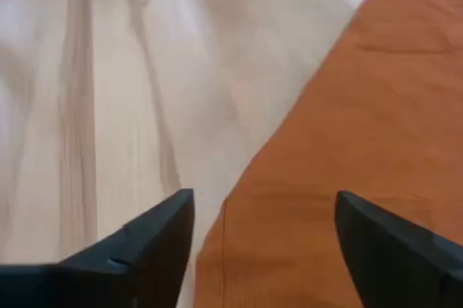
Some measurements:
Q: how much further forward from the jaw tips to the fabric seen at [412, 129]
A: 8.5 cm
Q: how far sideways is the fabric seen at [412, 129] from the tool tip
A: 9.4 cm to the right
